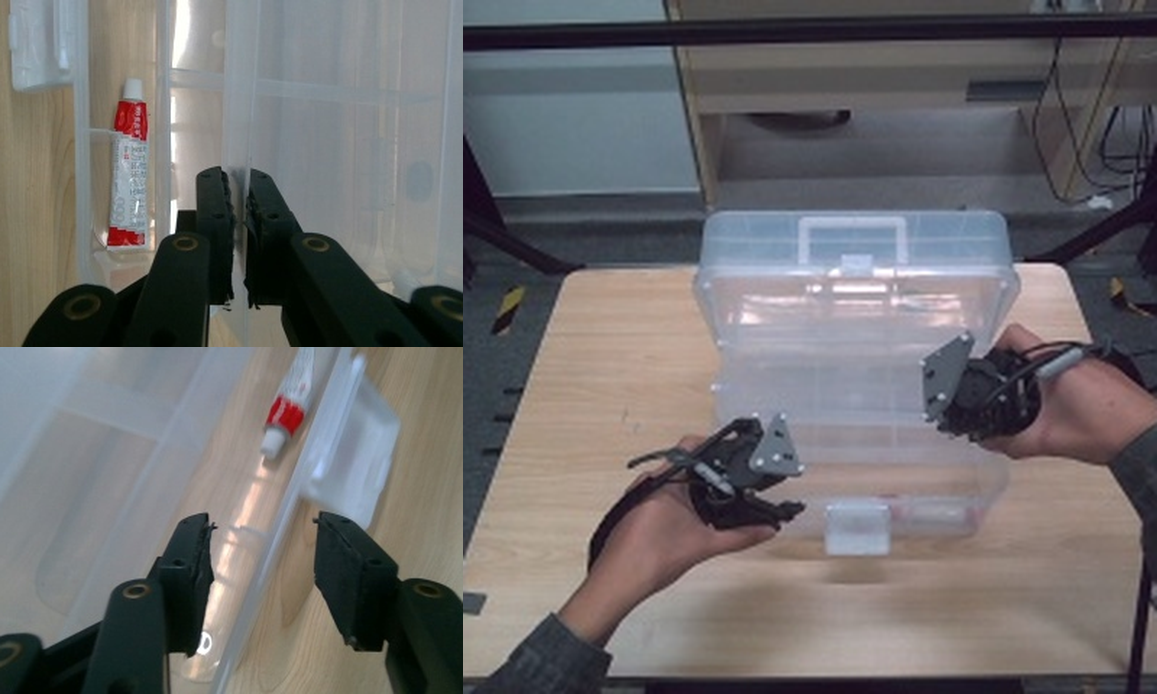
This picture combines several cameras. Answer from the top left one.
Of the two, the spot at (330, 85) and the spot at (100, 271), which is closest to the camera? the spot at (330, 85)
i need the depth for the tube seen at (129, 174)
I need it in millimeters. Somewhere near 239 millimetres.
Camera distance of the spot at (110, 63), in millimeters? Roughly 242 millimetres.
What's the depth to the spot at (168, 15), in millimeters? Roughly 248 millimetres from the viewpoint.
